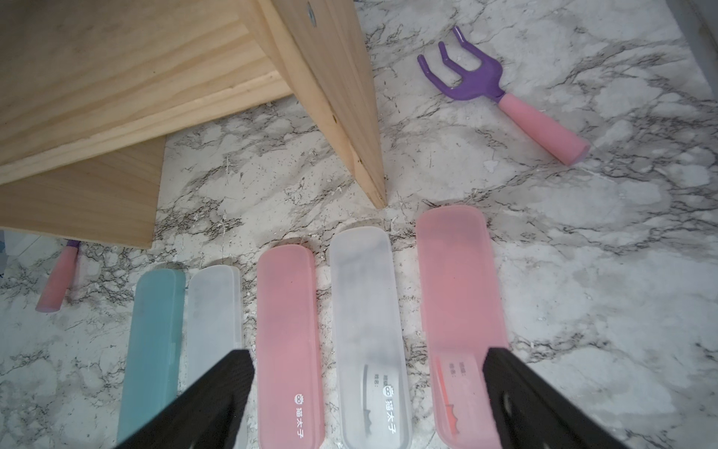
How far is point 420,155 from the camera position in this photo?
32.0 centimetres

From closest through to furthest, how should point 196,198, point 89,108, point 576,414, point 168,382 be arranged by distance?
point 576,414 < point 89,108 < point 168,382 < point 196,198

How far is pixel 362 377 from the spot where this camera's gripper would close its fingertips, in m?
0.202

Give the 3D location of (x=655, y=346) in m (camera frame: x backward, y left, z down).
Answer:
(-0.222, -0.262, 0.102)

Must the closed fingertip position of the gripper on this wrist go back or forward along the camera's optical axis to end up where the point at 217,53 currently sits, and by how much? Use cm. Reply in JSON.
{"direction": "forward", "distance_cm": 4.4}

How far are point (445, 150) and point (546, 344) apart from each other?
8.59 inches

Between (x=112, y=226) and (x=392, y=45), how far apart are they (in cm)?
47.5

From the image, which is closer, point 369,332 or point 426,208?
point 369,332

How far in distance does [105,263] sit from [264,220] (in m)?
0.308

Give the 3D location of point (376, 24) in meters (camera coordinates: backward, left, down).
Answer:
(-0.387, -0.024, -0.285)

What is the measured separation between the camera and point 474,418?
234 mm

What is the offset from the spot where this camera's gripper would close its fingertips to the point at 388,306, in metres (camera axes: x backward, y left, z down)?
(-0.183, -0.030, 0.035)

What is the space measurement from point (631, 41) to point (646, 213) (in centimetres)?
19.0

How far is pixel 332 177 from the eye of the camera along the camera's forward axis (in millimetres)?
348

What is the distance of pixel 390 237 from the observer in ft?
1.014

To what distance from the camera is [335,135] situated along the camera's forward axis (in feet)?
0.546

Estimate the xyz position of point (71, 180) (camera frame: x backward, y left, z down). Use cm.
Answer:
(-32.3, 37.3, -5.0)

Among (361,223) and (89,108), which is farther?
(361,223)

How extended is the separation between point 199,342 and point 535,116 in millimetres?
487

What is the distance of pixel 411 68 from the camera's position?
35.2 centimetres

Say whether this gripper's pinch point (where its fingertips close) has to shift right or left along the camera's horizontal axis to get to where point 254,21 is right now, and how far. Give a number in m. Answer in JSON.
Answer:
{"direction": "left", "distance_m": 0.041}

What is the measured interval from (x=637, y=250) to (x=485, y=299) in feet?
0.484

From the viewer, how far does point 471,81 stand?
0.316 meters

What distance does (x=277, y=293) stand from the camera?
0.314 metres

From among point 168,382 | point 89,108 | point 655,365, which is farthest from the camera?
point 168,382

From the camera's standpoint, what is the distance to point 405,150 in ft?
1.073

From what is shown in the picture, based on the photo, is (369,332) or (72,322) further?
(72,322)
